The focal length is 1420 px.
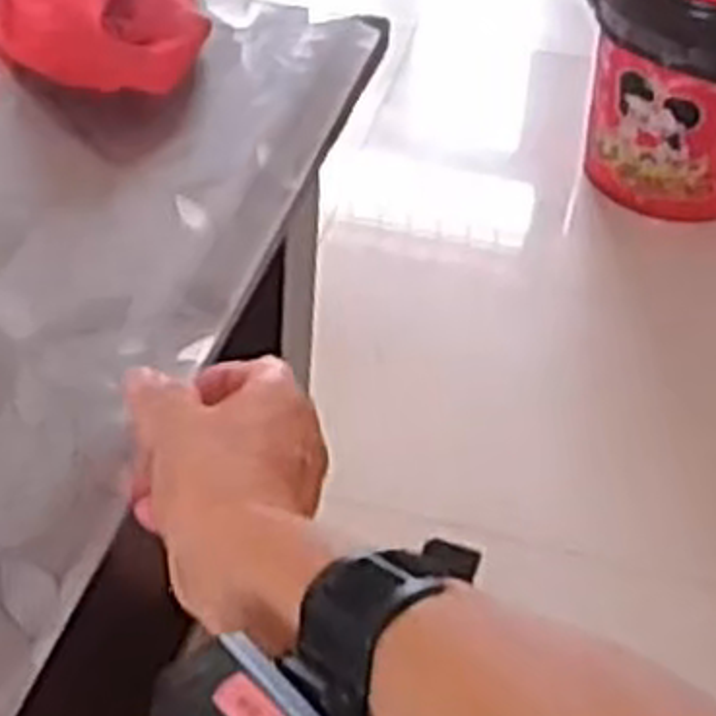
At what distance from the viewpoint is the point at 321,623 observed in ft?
1.477

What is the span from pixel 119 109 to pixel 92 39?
42 mm

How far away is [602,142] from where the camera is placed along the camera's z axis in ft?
5.159

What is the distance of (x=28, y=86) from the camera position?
2.636ft

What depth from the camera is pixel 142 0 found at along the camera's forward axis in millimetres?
821

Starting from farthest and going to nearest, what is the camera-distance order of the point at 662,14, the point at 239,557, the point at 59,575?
the point at 662,14 > the point at 59,575 > the point at 239,557

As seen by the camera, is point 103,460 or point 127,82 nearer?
point 103,460

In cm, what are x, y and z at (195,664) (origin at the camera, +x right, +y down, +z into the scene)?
(-5.0, 9.4, 45.2)

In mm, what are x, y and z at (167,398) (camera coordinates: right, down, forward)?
(-77, 16, 589)

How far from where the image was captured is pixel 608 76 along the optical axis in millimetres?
1528

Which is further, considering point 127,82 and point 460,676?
point 127,82

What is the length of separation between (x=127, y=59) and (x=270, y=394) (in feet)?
1.009

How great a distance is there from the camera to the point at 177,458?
21.31 inches

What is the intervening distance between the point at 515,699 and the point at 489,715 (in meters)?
0.010

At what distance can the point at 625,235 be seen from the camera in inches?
62.32

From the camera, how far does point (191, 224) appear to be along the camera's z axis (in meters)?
0.726

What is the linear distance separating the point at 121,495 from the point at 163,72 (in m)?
0.302

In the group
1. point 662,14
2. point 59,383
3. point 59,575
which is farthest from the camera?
point 662,14

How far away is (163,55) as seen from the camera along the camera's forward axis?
0.795 meters

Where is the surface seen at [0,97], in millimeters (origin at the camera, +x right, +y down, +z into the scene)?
(-199, -145, 793)

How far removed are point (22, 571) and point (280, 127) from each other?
32.3 cm

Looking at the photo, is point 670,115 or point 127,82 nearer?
point 127,82

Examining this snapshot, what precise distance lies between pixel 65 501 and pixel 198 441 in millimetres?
77
